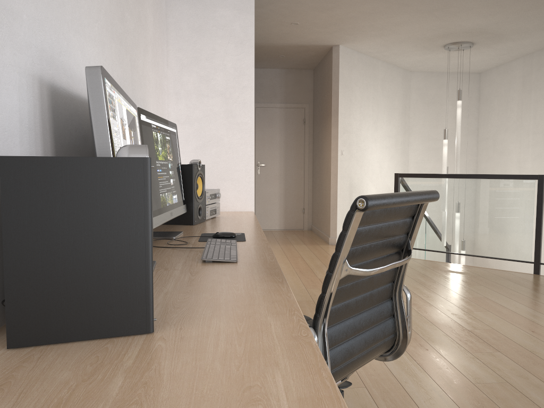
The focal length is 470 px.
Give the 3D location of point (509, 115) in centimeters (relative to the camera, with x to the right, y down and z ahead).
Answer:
(365, -136, 725)

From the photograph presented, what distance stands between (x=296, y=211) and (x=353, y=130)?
194cm

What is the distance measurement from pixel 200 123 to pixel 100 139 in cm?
228

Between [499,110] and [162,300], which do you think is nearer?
[162,300]

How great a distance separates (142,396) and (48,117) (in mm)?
787

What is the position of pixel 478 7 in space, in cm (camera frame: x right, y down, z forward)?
(211, -200, 481)

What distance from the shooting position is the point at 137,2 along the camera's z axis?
224 centimetres

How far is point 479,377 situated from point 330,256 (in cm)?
328

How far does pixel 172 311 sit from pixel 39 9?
0.76 m

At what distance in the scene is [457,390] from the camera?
225cm

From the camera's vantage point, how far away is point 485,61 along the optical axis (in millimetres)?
7244

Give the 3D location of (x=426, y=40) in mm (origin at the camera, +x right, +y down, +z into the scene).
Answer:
(1984, -2100, 6057)

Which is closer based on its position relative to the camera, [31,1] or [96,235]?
[96,235]

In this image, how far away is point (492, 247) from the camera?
5.02 meters

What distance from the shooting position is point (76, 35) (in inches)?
53.3

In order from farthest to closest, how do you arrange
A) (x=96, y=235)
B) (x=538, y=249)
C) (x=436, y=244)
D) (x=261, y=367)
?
(x=436, y=244), (x=538, y=249), (x=96, y=235), (x=261, y=367)

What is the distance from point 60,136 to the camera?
1225 millimetres

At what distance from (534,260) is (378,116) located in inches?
129

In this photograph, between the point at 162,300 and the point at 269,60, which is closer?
the point at 162,300

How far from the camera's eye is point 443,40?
6.03m

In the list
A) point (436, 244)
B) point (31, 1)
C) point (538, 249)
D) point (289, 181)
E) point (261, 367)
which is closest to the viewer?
point (261, 367)

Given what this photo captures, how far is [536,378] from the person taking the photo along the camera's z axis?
239 cm

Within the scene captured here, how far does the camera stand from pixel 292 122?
790 cm
